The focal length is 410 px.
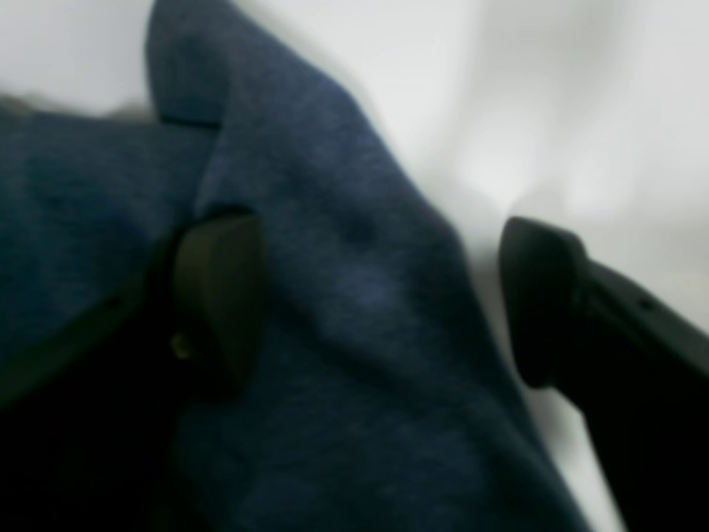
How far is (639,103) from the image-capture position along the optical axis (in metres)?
0.119

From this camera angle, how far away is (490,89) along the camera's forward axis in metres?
0.125

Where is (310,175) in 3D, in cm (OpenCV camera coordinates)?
(-1.1, -2.2, 10.1)

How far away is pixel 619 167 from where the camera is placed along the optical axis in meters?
0.119

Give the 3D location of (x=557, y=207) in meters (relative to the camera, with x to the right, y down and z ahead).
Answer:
(0.063, -0.018, 0.122)

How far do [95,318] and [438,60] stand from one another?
0.118 m

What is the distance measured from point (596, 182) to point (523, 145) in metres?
0.025

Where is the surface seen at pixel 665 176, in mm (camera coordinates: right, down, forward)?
(95, -27, 117)

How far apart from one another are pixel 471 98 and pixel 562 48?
0.104 ft

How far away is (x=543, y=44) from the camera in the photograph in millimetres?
123

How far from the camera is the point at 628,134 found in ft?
0.391

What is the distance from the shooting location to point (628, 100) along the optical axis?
119mm

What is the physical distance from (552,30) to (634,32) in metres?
0.025

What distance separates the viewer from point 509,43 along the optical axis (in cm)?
12.4

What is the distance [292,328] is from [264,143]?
0.151ft

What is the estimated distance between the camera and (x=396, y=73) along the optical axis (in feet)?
0.427

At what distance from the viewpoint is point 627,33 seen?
0.120 metres

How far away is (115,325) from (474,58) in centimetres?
12.3
